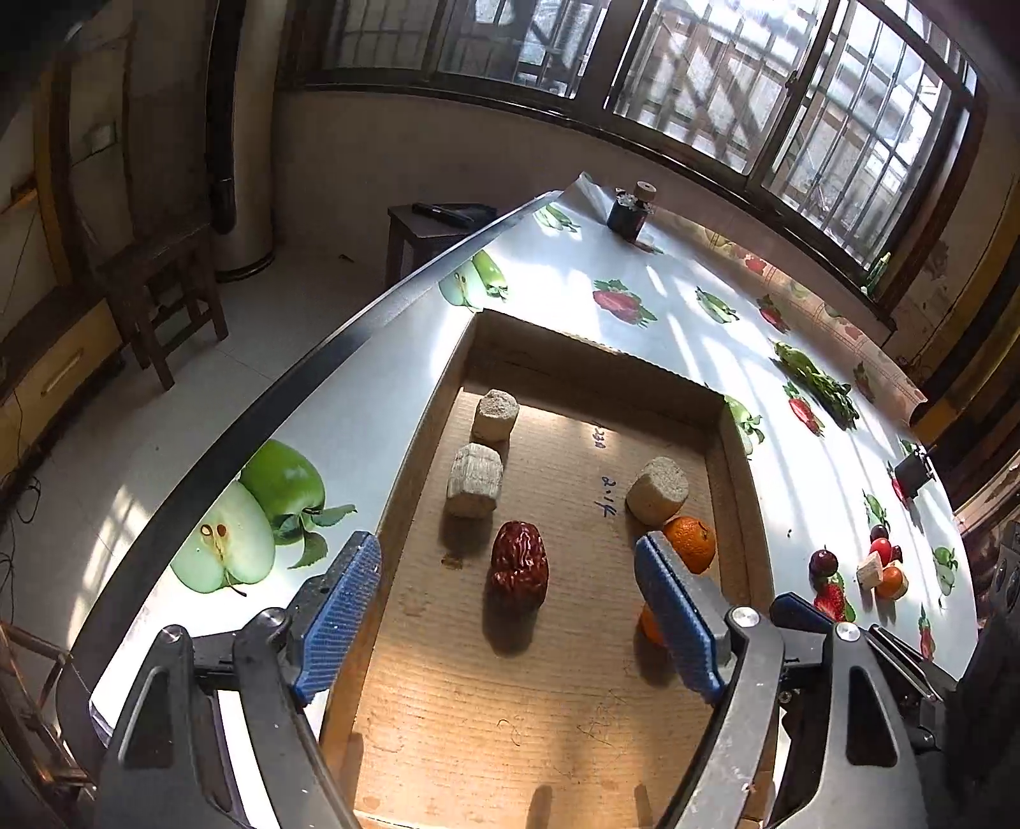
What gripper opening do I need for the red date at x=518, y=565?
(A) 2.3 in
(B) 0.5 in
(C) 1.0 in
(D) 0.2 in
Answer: C
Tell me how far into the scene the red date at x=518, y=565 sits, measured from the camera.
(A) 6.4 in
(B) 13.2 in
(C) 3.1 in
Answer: A
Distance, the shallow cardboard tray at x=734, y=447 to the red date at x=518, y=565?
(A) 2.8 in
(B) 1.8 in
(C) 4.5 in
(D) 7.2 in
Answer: D
